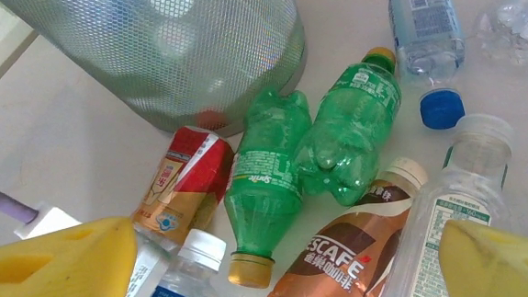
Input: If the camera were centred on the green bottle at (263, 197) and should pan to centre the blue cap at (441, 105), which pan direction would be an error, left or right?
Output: left
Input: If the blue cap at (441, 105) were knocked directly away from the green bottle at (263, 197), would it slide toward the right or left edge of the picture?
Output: right
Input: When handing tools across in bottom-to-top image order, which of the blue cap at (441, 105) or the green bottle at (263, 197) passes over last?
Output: the blue cap
